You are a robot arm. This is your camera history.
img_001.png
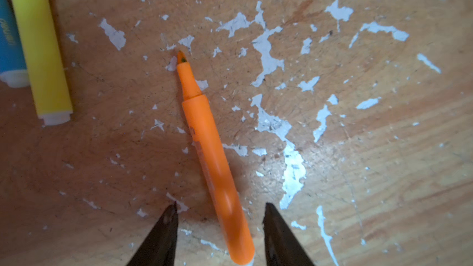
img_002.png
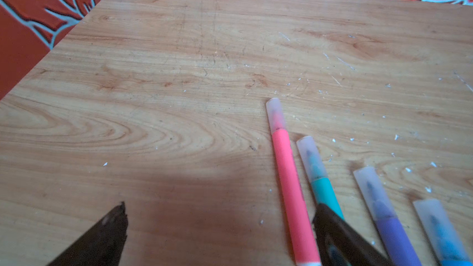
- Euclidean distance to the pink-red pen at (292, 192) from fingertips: 8.0 centimeters
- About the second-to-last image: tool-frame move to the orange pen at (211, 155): Left by 0.2 centimeters; up by 1.8 centimeters; forward by 2.2 centimeters
